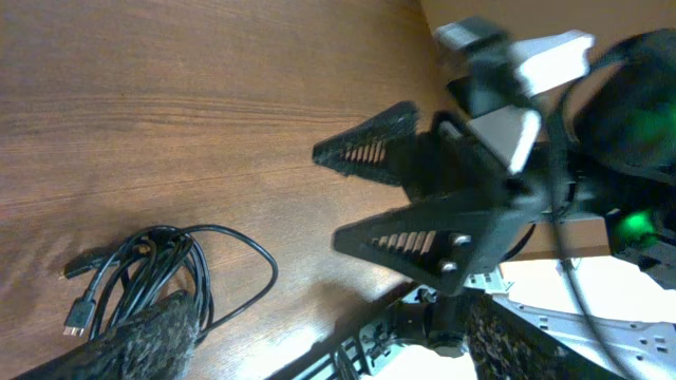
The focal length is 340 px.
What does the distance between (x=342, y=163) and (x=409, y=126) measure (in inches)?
2.11

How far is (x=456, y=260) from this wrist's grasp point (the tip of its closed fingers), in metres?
0.110

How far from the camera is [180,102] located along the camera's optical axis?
41.3cm

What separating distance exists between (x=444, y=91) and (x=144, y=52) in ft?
2.562

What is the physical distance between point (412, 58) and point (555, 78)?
76.8 centimetres

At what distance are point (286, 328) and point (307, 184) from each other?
0.207m

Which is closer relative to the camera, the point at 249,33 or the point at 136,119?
the point at 136,119

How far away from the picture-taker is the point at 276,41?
55.2cm

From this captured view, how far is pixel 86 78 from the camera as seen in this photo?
349 mm

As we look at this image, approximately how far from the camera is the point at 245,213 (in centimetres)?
43.8

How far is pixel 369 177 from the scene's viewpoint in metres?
0.262

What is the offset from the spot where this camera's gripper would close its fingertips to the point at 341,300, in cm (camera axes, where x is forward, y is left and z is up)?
(42.0, -0.5, -13.1)

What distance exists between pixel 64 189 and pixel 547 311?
539 millimetres

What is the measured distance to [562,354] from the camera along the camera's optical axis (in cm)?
6.4

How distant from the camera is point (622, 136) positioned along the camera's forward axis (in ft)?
0.601

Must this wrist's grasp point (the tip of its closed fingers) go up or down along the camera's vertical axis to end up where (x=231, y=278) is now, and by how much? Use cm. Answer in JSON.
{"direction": "down", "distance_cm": 7.0}

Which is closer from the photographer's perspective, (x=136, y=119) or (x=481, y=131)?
(x=481, y=131)

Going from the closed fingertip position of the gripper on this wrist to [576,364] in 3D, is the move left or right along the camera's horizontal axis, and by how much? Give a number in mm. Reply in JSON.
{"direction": "right", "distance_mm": 43}

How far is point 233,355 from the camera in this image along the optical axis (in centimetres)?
38.4

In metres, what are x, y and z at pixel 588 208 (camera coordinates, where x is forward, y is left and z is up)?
(0.221, -0.163, -0.012)

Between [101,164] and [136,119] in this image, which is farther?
[136,119]

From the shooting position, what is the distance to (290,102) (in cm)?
54.1

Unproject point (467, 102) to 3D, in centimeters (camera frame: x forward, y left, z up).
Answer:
(18.5, -6.9, 4.7)

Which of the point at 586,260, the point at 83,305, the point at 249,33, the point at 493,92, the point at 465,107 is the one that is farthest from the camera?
the point at 586,260

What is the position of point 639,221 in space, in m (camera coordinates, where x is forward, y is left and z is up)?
(0.212, -0.188, -0.019)

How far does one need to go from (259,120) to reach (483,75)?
376 millimetres

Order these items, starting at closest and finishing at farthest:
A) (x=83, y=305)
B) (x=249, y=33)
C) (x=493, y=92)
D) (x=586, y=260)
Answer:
(x=493, y=92) → (x=83, y=305) → (x=249, y=33) → (x=586, y=260)
